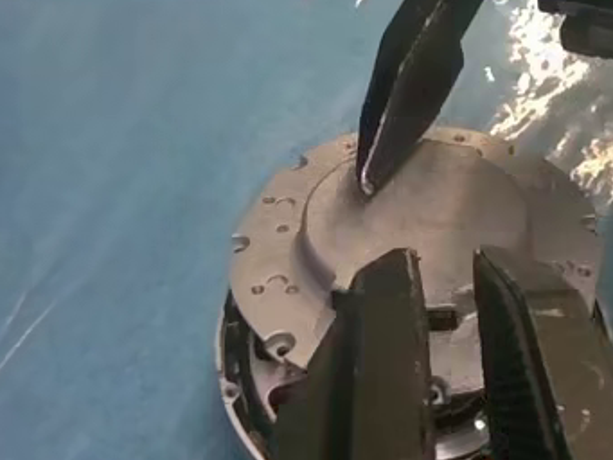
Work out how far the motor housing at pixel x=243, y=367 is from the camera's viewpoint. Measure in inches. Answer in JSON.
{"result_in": 6.4}

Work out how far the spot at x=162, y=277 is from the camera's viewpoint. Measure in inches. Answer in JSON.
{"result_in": 8.7}

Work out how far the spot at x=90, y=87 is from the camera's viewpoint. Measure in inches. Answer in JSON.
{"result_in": 11.0}

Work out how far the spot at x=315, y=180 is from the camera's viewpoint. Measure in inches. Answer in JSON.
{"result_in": 7.3}

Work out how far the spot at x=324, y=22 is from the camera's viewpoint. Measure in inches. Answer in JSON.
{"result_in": 11.9}

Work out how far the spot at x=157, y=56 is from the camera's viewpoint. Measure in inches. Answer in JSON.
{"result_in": 11.4}

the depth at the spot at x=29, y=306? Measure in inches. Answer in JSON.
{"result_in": 8.5}

